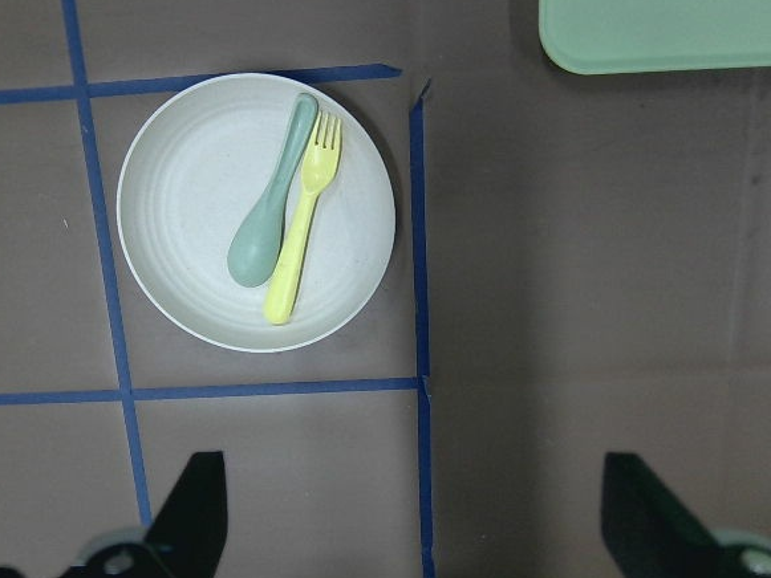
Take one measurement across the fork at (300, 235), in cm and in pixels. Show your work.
Actual size ≈ 16.0 cm
Edge pixels: (276, 323), (333, 116)
Size in pixels = √((333 − 276)² + (323 − 116)²) = 215 px
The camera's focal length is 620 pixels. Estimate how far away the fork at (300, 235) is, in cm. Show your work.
Distance from the camera = focal length × actual size ÷ size in pixels = 620 × 16.0 ÷ 215 = 46.1 cm
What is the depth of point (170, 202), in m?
0.463
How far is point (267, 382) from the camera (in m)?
0.502
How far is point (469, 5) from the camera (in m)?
0.422
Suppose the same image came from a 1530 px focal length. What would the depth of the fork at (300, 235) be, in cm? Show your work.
Distance from the camera = focal length × actual size ÷ size in pixels = 1530 × 16.0 ÷ 215 = 113.9 cm
